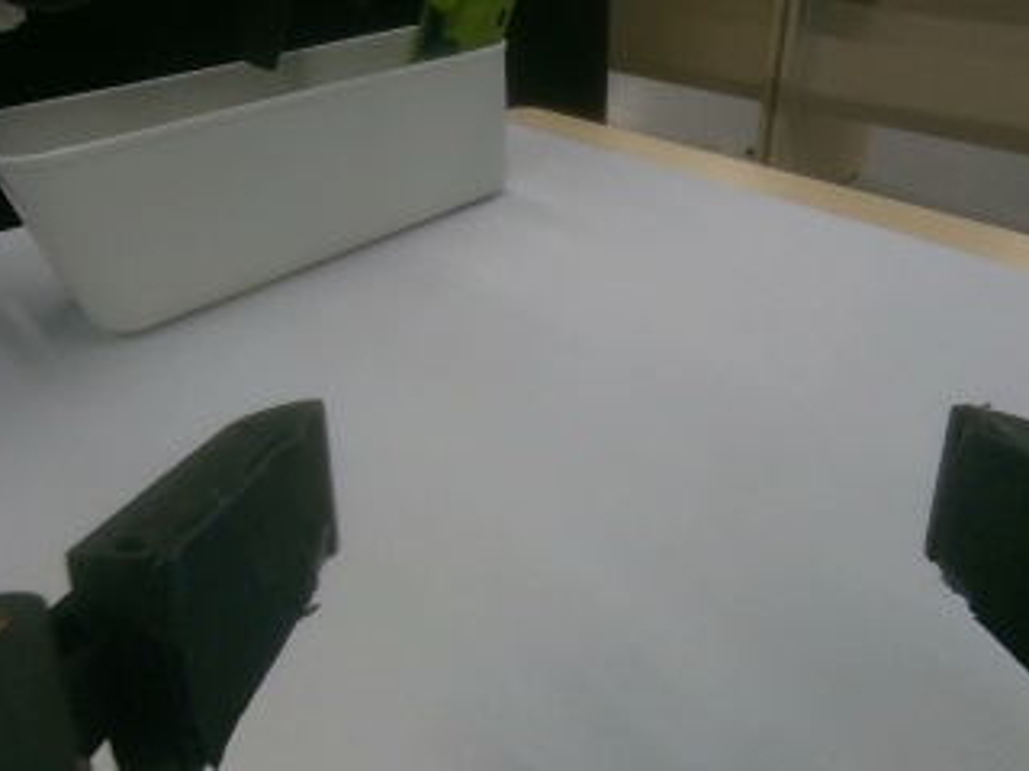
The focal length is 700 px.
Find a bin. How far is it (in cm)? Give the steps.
Location: (252, 165)
Opposite edges: (31, 228), (504, 131)
Apparent size = √((504 - 31)² + (228 - 131)²) = 483 px
Physical size ≈ 25.7 cm
Distance from the camera = focal length · physical size / apparent size = 700 · 25.7 / 483 = 37.2 cm
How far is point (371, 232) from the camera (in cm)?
41.3
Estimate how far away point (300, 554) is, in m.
0.080
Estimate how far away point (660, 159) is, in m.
0.561
